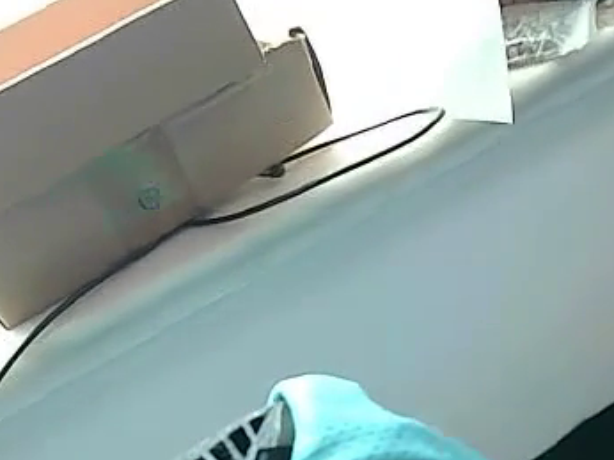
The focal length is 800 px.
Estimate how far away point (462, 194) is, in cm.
40.1
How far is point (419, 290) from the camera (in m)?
0.41
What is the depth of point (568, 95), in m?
0.41
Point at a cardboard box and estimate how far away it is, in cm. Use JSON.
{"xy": [45, 180], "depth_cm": 32.9}
